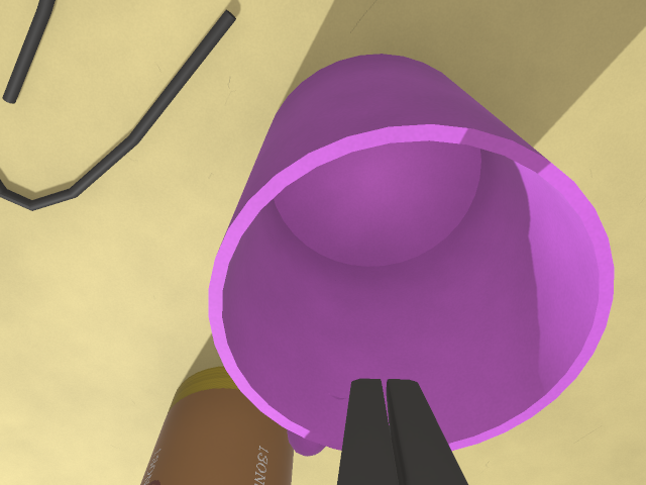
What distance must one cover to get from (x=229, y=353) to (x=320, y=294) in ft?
0.232

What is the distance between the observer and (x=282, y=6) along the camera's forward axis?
16.6 centimetres

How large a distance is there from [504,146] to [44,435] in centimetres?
28.2

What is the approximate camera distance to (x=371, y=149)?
185 mm

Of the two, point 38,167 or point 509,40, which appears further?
point 38,167

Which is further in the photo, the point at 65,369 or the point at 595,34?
the point at 65,369

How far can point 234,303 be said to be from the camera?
12.1 cm

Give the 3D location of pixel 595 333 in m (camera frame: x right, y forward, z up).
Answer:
(0.060, 0.109, -0.020)

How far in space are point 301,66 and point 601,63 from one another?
10.6 cm

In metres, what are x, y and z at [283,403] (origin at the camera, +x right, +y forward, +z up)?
(-0.010, 0.125, -0.041)

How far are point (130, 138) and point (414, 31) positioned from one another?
0.360ft

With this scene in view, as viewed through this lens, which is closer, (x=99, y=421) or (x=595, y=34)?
(x=595, y=34)

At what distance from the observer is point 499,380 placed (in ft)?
0.435

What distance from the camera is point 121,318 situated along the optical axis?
229mm

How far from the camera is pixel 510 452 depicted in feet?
0.876

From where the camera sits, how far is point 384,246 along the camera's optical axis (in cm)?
20.4

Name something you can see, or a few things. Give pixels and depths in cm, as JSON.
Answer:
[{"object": "mug", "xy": [405, 259], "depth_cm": 20.7}]

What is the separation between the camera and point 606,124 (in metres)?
0.184
